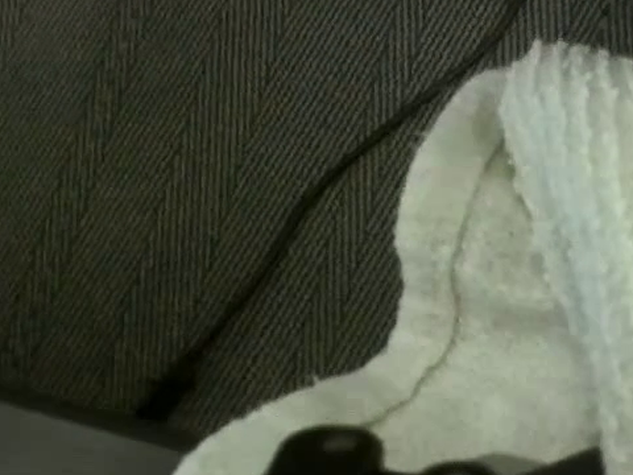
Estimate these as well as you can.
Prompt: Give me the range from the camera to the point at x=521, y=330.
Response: 14.5 centimetres

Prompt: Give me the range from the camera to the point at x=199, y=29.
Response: 120.2 centimetres

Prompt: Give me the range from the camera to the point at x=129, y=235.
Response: 116.7 centimetres

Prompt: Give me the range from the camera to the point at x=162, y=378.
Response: 110.7 centimetres

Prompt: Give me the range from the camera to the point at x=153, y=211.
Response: 116.3 centimetres

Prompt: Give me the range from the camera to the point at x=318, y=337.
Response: 104.9 centimetres

